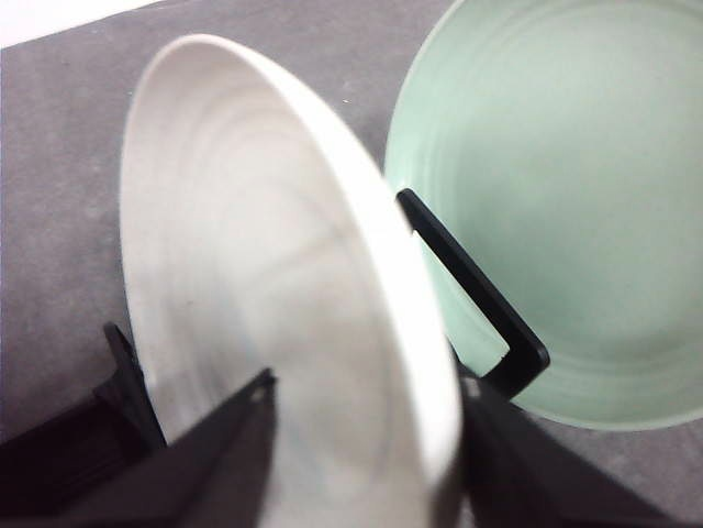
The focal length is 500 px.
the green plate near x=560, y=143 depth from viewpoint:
0.227 m
